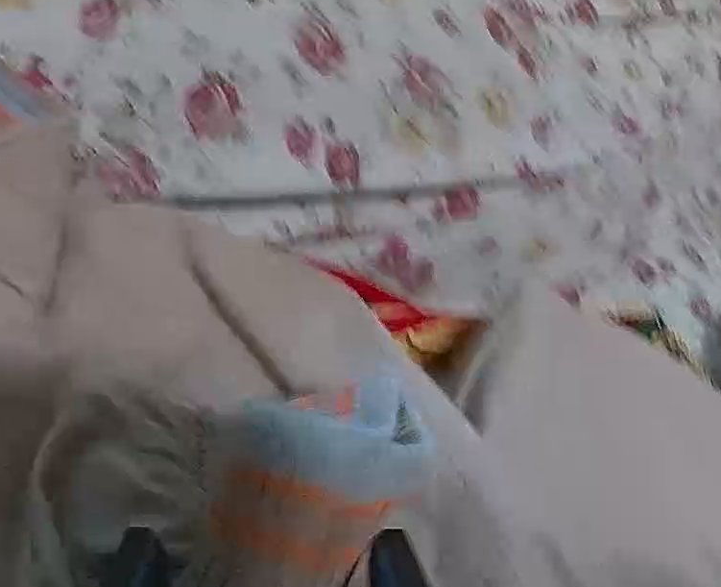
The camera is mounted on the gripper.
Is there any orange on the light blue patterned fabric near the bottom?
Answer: Yes, there is
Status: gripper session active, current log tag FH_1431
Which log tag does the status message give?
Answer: FH_1431
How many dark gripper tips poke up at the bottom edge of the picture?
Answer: Two
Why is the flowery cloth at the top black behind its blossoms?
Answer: It isn't black; the background behind the flowers is white or pale.
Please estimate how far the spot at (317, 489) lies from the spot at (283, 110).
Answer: It's about 19 cm.
